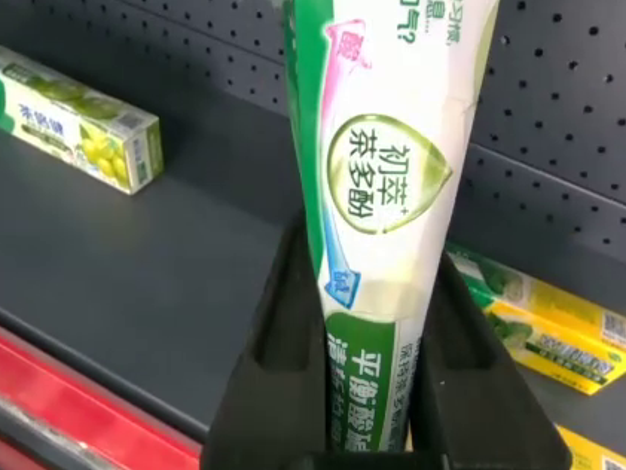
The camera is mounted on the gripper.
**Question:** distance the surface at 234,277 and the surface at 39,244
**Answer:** ~5.3 inches.

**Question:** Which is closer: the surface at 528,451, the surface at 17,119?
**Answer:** The surface at 528,451.

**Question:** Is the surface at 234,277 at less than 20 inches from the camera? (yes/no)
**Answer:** Yes.

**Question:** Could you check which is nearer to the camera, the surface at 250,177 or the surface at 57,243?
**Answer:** The surface at 57,243.

